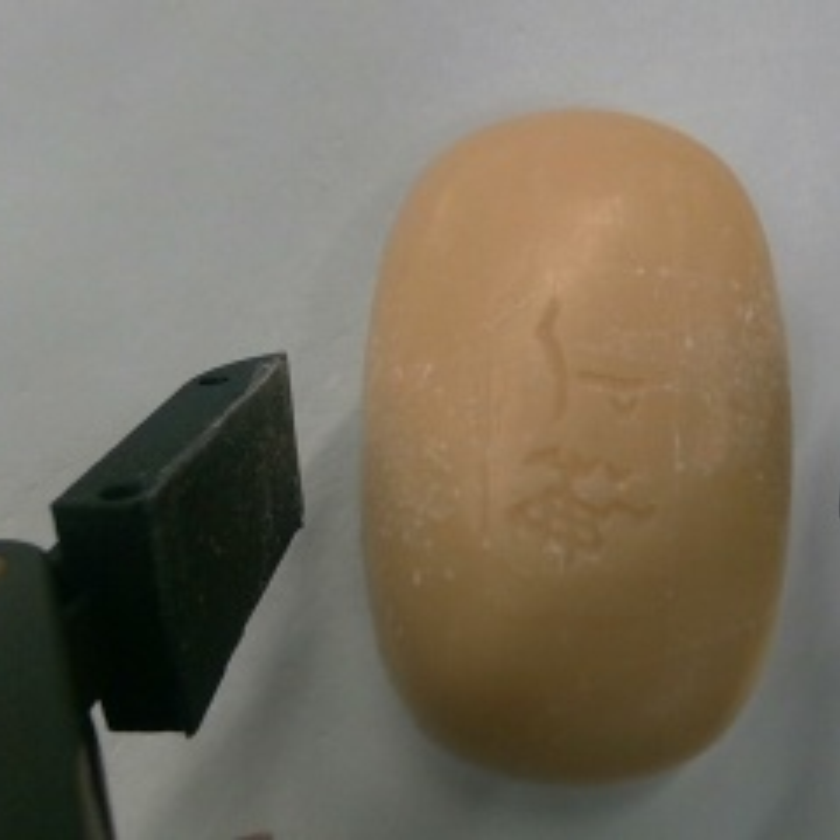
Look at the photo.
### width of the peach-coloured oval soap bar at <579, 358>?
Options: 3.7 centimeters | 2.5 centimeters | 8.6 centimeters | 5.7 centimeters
5.7 centimeters

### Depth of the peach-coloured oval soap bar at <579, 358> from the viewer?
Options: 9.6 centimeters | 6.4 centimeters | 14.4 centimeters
9.6 centimeters

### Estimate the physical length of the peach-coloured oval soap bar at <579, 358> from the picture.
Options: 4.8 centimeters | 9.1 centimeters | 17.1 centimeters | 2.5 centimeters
9.1 centimeters

